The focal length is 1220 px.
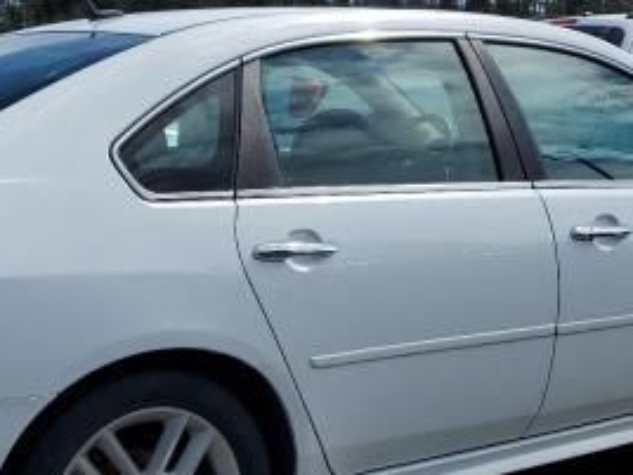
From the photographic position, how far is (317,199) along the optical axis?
3.08m

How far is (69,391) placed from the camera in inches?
103

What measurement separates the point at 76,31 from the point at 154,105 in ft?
2.20

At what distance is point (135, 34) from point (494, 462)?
156 cm

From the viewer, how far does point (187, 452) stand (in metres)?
2.85

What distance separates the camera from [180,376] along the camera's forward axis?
2787 millimetres

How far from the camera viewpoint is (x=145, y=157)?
2.87 metres

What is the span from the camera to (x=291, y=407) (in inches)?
118

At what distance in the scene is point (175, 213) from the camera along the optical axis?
2.83 m

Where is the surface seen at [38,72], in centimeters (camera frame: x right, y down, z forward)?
(-69, -41, 304)

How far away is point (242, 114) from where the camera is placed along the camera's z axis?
3.06m

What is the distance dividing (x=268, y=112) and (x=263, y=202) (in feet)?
0.84

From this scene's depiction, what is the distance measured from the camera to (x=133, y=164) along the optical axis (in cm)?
283

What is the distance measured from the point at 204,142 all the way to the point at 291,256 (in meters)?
0.35

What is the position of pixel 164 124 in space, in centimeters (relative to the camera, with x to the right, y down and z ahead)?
(-37, -27, 292)

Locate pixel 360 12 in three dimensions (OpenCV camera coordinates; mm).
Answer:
(119, -631, 3531)
